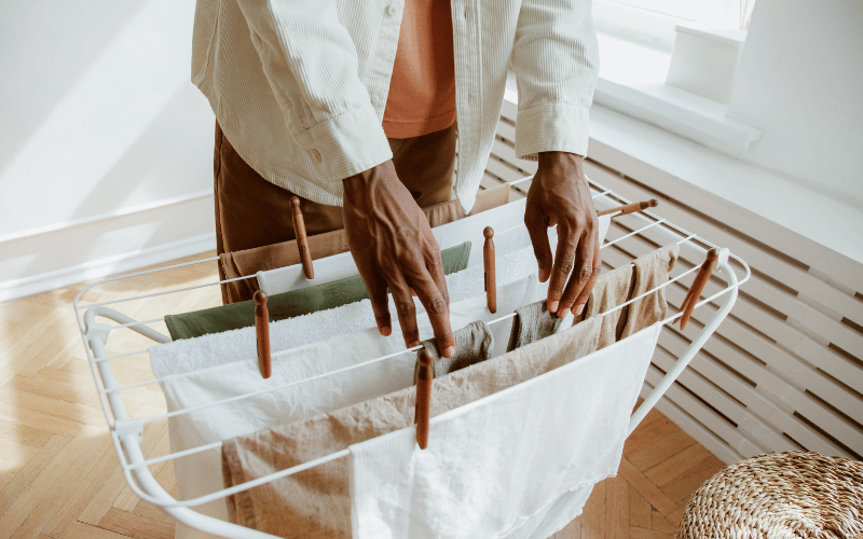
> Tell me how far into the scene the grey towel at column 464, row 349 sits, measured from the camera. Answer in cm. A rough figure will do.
86
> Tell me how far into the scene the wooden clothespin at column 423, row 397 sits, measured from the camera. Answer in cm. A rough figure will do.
72
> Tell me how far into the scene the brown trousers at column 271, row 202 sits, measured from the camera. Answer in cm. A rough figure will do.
111
